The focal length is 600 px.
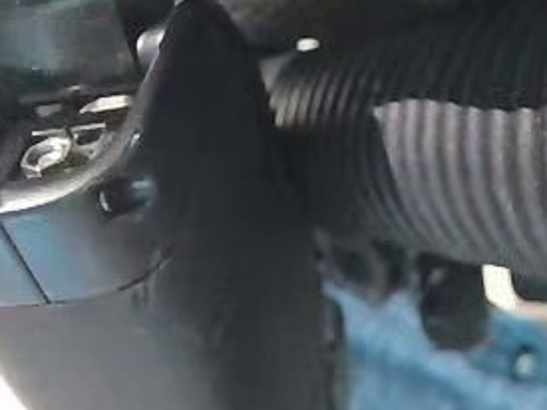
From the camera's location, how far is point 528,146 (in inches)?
2.43

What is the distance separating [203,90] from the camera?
67mm

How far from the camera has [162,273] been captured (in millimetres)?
65

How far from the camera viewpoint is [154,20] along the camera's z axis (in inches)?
2.60

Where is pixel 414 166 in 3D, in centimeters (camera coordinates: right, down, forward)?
(1.8, -0.5, 7.3)

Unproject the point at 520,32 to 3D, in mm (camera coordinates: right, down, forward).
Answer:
(27, -19, 64)

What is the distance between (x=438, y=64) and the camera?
7.1 cm

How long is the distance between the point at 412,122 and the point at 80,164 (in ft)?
0.123

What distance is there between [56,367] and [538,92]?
62 mm

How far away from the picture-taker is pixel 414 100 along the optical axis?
0.238ft

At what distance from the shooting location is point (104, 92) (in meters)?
0.067

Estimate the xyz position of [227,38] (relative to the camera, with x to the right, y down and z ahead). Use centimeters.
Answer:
(-0.5, -1.9, 7.2)

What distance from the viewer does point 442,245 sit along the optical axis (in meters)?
0.078

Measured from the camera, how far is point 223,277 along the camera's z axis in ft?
0.231

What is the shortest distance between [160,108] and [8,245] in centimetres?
2.0
